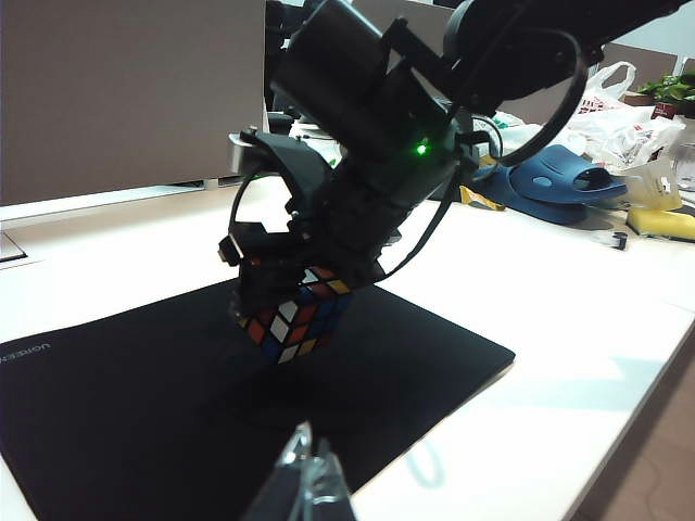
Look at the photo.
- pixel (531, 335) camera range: 49.5 cm.
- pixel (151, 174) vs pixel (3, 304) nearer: Pixel (3, 304).
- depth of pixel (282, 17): 206.3 cm.
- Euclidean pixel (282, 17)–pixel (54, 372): 202.0 cm.
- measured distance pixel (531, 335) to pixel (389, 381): 17.8 cm.
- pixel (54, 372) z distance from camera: 37.0 cm.
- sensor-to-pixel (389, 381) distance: 40.0 cm.
